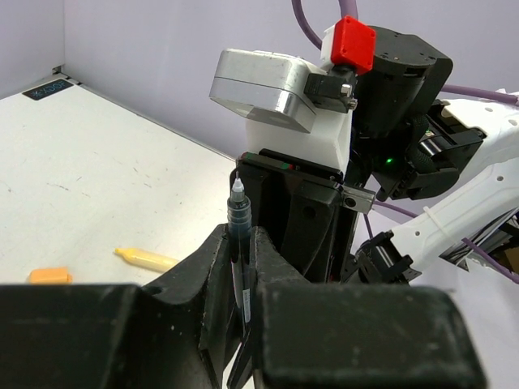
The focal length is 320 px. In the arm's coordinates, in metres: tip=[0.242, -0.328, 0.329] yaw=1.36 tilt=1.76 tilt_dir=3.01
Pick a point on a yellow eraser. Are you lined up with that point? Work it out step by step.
Yellow eraser: at (51, 275)
Spot straight below the gripper: below the picture
Offset right in the picture ≈ -0.157 m
Offset up in the picture ≈ 0.135 m
Picture right, in the arm's axes = (cos(yaw), sin(yaw)) = (cos(1.36), sin(1.36)) = (0.209, 0.978)
Picture up, in the arm's axes = (-sin(yaw), cos(yaw)) = (-0.978, 0.209)
Move = offset right * picture right + offset up * picture up = -0.157 * (0.209, 0.978) + 0.135 * (-0.978, 0.209) = (-0.165, -0.125) m
New position = tip + move = (0.242, -0.328) + (-0.165, -0.125) = (0.077, -0.453) m
Length of the move = sqrt((-0.165)^2 + (-0.125)^2) = 0.207 m
Lined up (within 0.02 m)? 0.207 >= 0.02, so no
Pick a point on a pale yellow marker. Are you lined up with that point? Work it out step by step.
Pale yellow marker: at (147, 259)
Spot straight below the gripper: below the picture
Offset right in the picture ≈ -0.054 m
Offset up in the picture ≈ 0.194 m
Picture right, in the arm's axes = (cos(yaw), sin(yaw)) = (cos(1.36), sin(1.36)) = (0.209, 0.978)
Picture up, in the arm's axes = (-sin(yaw), cos(yaw)) = (-0.978, 0.209)
Move = offset right * picture right + offset up * picture up = -0.054 * (0.209, 0.978) + 0.194 * (-0.978, 0.209) = (-0.201, -0.012) m
New position = tip + move = (0.242, -0.328) + (-0.201, -0.012) = (0.041, -0.340) m
Length of the move = sqrt((-0.201)^2 + (-0.012)^2) = 0.201 m
Lined up (within 0.02 m)? 0.201 >= 0.02, so no
